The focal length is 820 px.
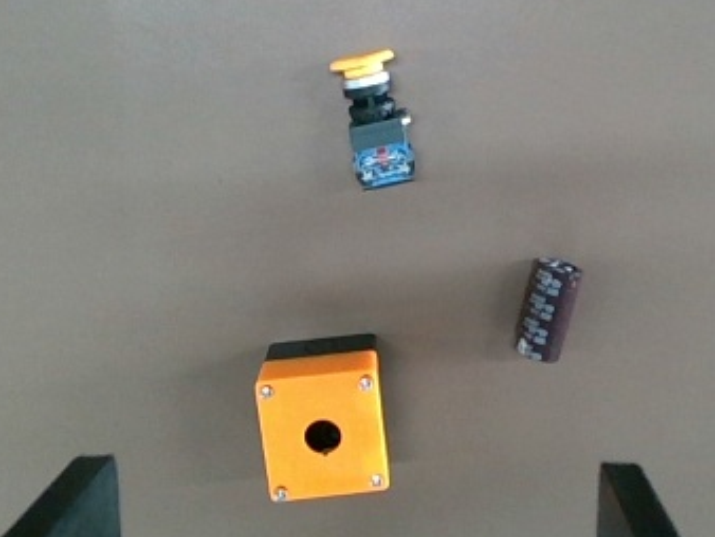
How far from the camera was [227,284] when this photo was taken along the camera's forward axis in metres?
0.540

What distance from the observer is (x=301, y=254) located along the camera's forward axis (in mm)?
533

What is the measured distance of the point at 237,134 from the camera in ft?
1.680

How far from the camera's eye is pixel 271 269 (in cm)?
53.7

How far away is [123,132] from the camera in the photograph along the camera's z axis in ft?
1.685

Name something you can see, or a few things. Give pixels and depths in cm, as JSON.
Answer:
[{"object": "yellow-capped button", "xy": [373, 119], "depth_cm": 48.3}, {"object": "small dark cylinder", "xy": [546, 309], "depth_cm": 51.4}]

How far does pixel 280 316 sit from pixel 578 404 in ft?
0.689

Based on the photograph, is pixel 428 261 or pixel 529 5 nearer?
pixel 529 5

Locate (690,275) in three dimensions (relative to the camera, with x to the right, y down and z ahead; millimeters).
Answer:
(221, 5, 531)

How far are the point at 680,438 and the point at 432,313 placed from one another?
0.196 metres

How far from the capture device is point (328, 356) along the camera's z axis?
20.56 inches

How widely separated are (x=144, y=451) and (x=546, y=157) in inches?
13.03

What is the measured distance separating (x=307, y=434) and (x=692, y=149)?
300 millimetres

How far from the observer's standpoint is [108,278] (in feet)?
1.773

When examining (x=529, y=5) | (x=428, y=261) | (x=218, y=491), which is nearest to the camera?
(x=529, y=5)

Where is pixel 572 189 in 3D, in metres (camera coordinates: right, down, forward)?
(0.138, -0.051, 0.516)

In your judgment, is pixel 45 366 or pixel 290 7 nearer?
pixel 290 7

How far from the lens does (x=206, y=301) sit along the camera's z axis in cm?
54.4
